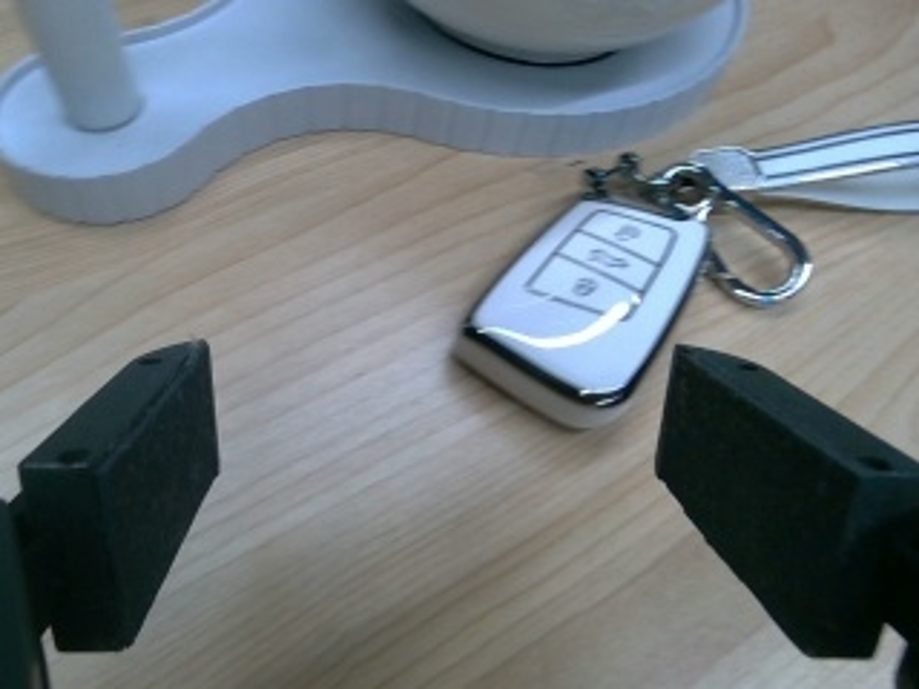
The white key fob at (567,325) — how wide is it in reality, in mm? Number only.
36

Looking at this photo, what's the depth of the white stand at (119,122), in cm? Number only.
15.9

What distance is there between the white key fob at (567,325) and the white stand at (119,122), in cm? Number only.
12.2

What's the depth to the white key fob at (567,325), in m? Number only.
0.135

